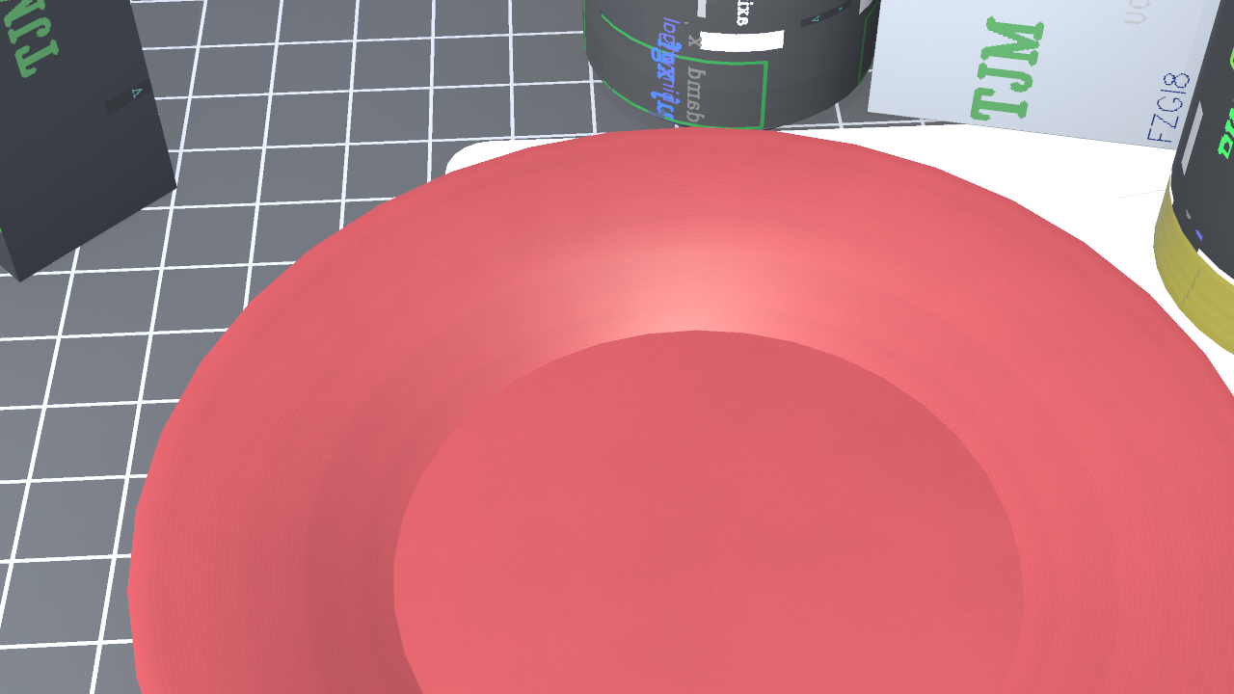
Which one is more distant from the lens: the spot at pixel (143,30) or the spot at pixel (674,598)?
(1) the spot at pixel (143,30)
(2) the spot at pixel (674,598)
Answer:
1
What's the z-distance of the spot at pixel (1104,229) from the camera?
(1) 14.0 inches
(2) 28.0 inches
Answer:
1
How far into the scene is the spot at pixel (174,365), counting from the camera?
(1) 29.4 inches
(2) 19.7 inches
(3) 13.2 inches
(4) 8.8 inches
Answer:
3
